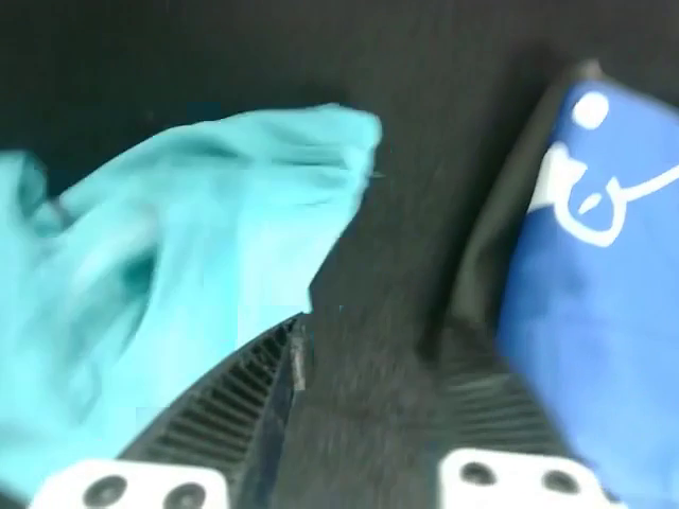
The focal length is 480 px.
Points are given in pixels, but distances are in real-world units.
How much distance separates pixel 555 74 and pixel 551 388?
136mm

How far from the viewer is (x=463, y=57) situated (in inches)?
8.37

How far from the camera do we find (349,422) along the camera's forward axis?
0.224m

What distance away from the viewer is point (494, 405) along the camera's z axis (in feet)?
0.307

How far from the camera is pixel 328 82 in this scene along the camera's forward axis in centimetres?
21.1

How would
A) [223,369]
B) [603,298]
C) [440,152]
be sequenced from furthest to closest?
1. [440,152]
2. [603,298]
3. [223,369]

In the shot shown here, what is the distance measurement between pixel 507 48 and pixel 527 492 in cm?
19.3

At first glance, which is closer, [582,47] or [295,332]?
[295,332]

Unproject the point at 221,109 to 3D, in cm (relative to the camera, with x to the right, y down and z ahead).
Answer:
(-4.9, -6.0, 21.0)

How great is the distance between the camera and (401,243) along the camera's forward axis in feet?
0.716

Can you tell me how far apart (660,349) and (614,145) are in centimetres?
7.5

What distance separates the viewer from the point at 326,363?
0.221 m

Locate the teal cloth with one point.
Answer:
(159, 245)

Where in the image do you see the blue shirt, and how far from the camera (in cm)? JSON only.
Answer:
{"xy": [594, 245], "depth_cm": 17.6}

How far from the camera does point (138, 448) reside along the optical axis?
8.2 centimetres

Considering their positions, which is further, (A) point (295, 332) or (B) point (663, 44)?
(B) point (663, 44)

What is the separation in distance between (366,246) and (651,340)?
0.373 ft

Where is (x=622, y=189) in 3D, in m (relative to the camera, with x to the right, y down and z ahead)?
(0.105, -0.021, 0.176)

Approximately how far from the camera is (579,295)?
0.175 metres
